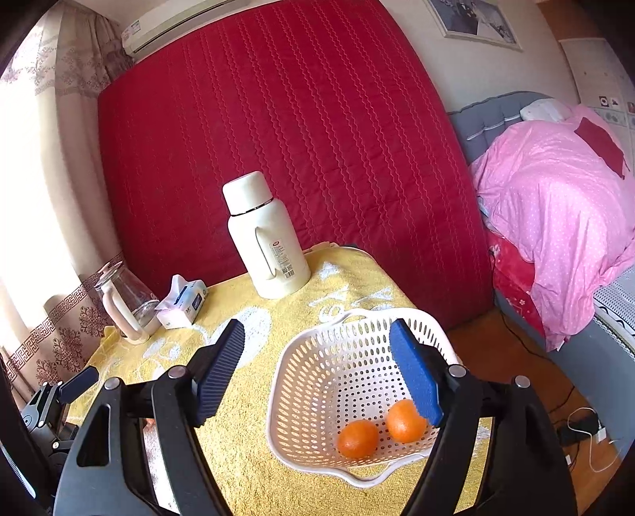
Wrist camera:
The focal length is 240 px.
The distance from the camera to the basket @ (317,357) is 262mm.
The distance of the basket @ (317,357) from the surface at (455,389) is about 212mm.
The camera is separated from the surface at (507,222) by 854mm.
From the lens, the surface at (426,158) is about 915mm away.
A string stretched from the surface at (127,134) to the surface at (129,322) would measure 1065mm.
